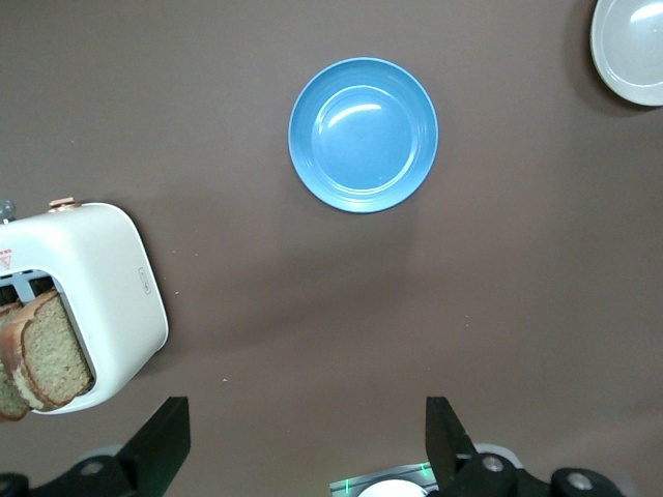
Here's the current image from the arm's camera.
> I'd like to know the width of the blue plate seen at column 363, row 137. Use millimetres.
197 mm
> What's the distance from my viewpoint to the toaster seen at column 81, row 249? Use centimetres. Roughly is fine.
44 cm
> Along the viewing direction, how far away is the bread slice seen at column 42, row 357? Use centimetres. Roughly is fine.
39 cm
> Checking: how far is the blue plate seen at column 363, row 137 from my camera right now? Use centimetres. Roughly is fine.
55 cm
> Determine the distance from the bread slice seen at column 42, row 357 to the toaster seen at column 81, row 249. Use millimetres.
118 mm
